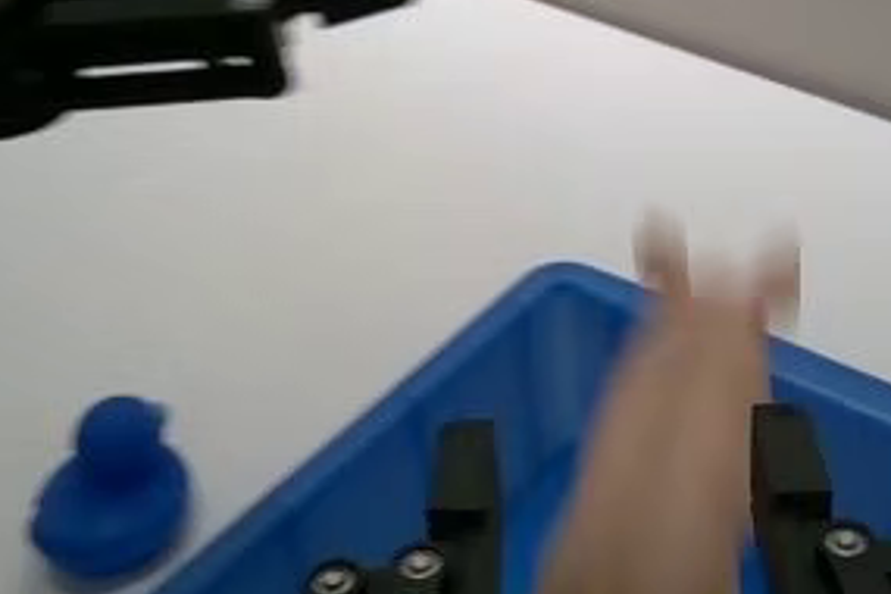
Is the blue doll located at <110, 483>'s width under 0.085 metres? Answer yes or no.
yes
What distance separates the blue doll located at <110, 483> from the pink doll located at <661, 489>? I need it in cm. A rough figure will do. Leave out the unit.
26
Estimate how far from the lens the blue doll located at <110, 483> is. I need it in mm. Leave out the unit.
371
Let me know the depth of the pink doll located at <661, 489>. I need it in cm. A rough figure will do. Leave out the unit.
16
